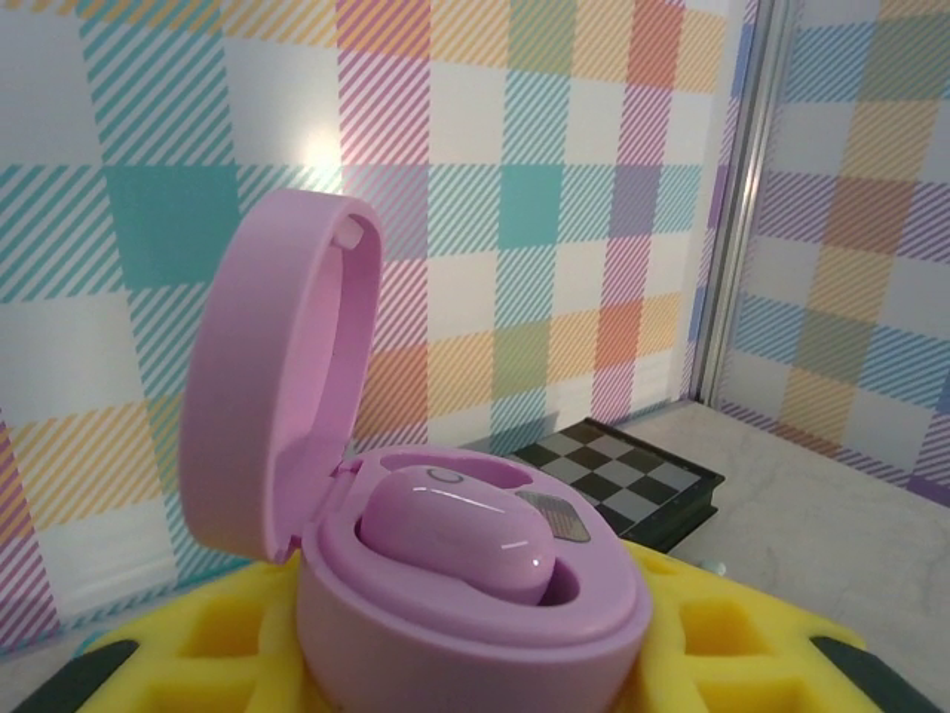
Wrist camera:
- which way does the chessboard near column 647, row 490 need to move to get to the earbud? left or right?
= left
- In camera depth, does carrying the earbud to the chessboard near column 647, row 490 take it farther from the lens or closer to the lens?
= farther
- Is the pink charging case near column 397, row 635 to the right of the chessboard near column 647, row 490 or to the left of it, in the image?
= left
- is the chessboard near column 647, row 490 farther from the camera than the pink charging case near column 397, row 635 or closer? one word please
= farther
